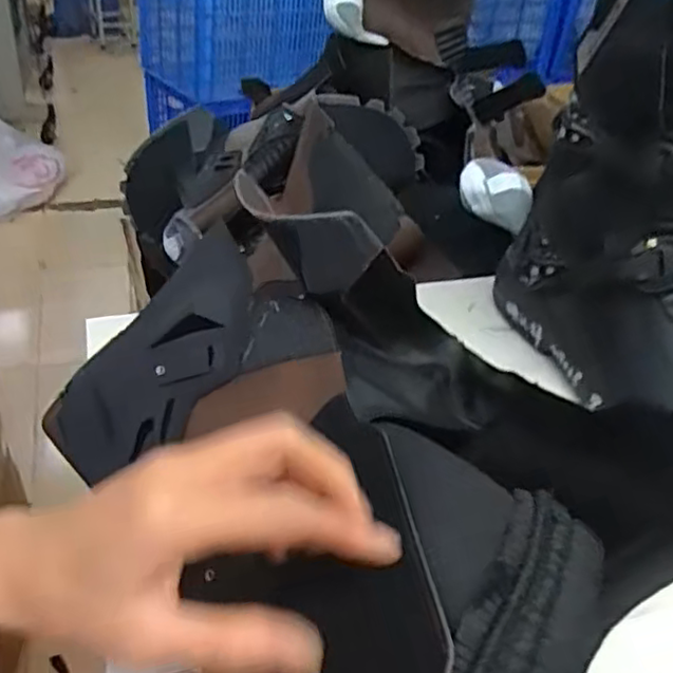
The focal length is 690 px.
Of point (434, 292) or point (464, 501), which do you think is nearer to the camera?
point (464, 501)

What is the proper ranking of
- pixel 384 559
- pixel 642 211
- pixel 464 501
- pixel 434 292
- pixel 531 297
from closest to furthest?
1. pixel 384 559
2. pixel 464 501
3. pixel 642 211
4. pixel 531 297
5. pixel 434 292

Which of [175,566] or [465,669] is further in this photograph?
[465,669]

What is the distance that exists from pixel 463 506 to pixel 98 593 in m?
0.15

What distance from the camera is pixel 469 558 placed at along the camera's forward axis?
0.28 metres

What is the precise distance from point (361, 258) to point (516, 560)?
0.18 m

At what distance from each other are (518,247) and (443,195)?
1.046ft

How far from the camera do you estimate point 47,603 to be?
9.22 inches

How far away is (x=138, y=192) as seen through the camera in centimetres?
111.6

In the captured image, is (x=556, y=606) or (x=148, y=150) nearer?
(x=556, y=606)

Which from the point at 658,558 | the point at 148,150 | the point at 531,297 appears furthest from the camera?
the point at 148,150

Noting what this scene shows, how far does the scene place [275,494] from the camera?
9.40 inches

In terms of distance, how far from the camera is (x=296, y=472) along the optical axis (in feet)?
0.80

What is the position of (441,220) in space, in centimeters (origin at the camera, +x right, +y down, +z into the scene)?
(12.8, -14.4, 89.5)

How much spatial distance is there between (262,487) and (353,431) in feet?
0.28

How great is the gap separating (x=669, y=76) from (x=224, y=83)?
8.343 ft

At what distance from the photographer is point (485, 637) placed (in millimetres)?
257

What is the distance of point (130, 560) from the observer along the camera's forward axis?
0.733 ft

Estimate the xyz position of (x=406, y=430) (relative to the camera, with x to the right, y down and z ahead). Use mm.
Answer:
(32, 44, 325)

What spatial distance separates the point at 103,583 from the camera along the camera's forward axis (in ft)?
0.74

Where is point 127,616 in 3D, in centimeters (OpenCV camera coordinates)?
(-6.9, 9.3, 22.0)

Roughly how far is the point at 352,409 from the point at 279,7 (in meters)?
2.66

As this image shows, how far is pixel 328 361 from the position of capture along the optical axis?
0.35 metres
